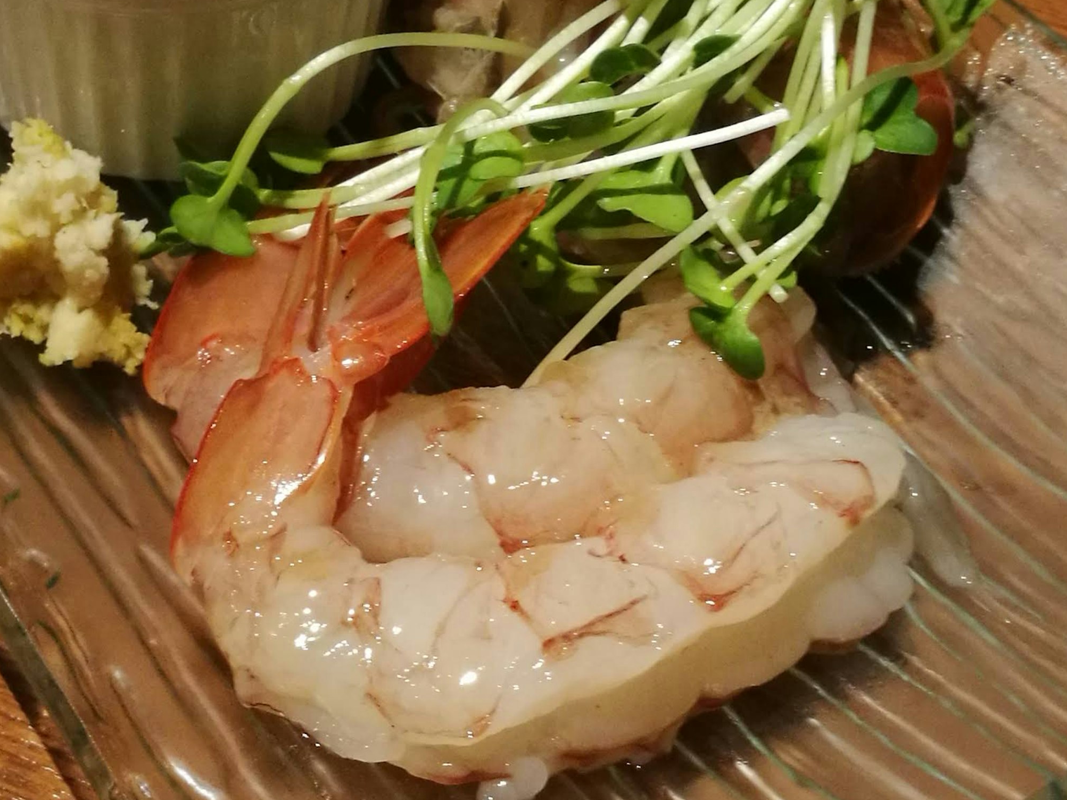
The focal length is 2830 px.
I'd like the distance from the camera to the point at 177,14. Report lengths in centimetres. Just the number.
31.4
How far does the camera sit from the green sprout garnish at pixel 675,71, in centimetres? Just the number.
32.9
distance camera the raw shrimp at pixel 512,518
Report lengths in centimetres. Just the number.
29.4
